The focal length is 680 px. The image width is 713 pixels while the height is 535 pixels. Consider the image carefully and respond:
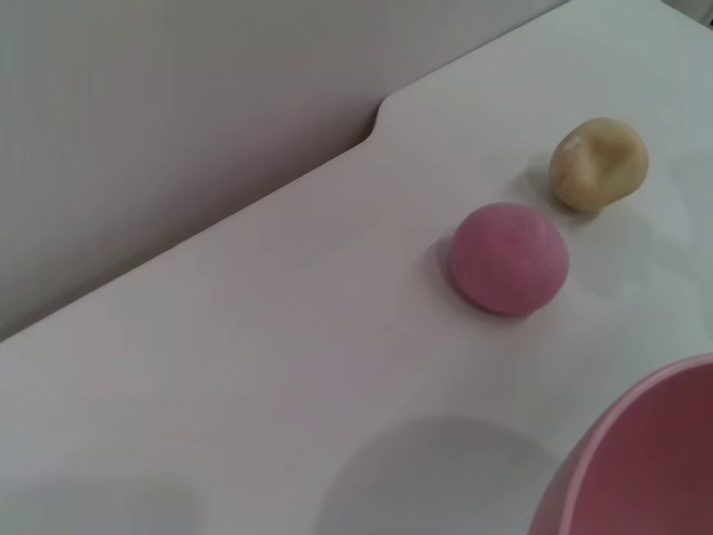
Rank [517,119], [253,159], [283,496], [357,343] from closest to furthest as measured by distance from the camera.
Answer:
1. [283,496]
2. [357,343]
3. [253,159]
4. [517,119]

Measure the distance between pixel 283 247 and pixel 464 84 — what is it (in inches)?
9.00

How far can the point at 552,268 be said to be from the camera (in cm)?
36.2

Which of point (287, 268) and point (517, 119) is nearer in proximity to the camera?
point (287, 268)

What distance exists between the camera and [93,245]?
353 mm

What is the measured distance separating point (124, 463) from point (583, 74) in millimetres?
467

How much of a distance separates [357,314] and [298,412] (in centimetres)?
6.7

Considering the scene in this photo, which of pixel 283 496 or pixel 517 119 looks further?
pixel 517 119

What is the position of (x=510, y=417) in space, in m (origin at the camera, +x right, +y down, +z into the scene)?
(0.080, 0.073, 0.337)

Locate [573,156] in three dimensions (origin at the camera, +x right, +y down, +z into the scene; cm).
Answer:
(14.0, -7.1, 42.8)

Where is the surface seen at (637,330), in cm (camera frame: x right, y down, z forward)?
(16.5, 3.4, 39.1)

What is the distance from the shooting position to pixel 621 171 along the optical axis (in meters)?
0.42

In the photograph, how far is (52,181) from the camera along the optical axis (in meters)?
0.30

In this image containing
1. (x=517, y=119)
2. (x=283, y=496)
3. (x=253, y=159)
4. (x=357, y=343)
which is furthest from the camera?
(x=517, y=119)

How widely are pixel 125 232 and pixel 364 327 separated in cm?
13.8

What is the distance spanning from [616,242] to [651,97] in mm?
190

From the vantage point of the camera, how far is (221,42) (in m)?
0.33

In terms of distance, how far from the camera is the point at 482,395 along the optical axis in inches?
13.48

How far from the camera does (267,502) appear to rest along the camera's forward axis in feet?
0.94

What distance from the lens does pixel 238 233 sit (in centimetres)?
38.1

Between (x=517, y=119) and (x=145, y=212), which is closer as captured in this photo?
(x=145, y=212)

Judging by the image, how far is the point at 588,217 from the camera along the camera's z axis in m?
0.45

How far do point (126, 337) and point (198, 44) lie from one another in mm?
142
